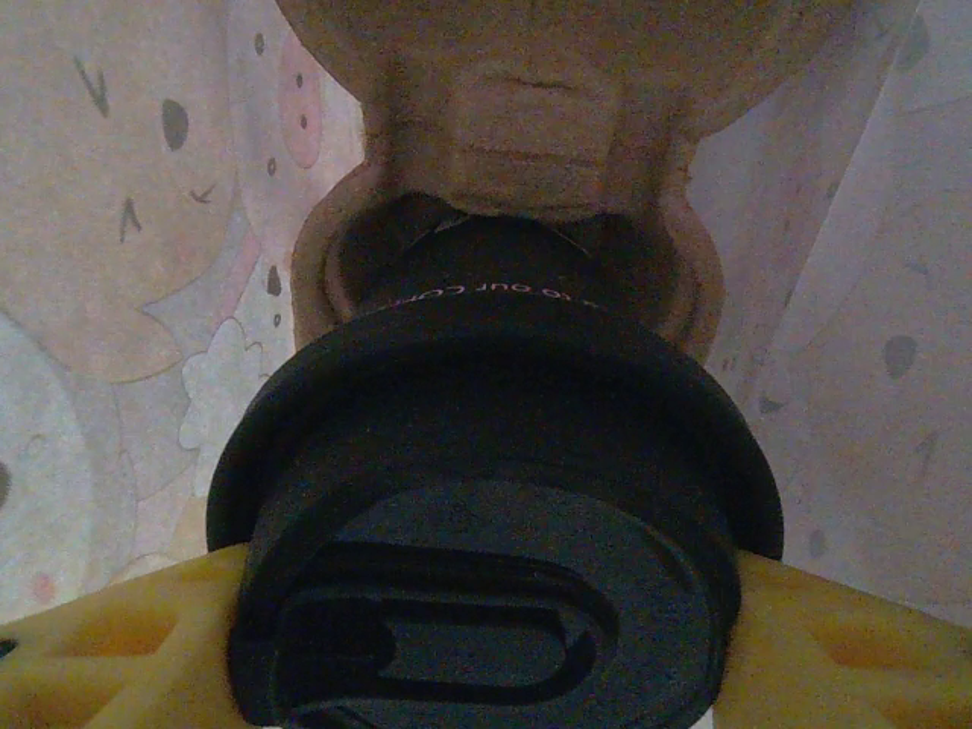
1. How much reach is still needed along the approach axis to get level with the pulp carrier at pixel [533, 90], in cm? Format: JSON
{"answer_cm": 5.4}
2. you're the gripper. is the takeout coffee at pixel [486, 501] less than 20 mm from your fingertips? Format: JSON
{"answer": false}
